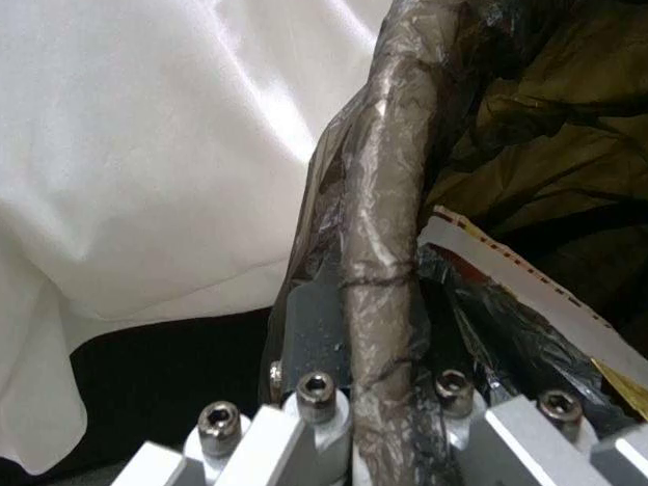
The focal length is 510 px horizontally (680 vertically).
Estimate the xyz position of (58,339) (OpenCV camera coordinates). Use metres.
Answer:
(-0.122, 0.033, 0.232)

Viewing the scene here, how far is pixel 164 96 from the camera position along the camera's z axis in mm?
207

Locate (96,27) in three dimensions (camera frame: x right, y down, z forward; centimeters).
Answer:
(-8.8, -6.2, 19.2)

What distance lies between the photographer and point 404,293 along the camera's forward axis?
106 millimetres

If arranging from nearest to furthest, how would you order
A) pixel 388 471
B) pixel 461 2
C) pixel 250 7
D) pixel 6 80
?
pixel 388 471 < pixel 461 2 < pixel 6 80 < pixel 250 7

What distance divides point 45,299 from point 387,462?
0.603 ft

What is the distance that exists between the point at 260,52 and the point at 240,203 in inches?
2.14

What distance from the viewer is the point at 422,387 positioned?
0.103 m

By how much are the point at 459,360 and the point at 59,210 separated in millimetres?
158

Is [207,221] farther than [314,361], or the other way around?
[207,221]

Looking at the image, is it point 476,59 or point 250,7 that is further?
point 250,7

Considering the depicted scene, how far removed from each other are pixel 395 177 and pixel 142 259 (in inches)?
5.83

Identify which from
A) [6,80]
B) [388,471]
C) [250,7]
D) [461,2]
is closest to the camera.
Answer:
[388,471]

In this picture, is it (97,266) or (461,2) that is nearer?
(461,2)

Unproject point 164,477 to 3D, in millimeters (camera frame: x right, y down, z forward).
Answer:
(-26, 29, 84)

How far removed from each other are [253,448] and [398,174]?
5.3cm

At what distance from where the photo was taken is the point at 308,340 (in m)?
0.115

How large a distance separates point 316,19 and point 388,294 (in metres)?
0.166

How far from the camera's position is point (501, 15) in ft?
0.440

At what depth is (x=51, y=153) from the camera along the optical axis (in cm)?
18.9

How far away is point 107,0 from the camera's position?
0.193 meters

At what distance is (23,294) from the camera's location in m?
0.207

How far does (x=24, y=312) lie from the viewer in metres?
0.210
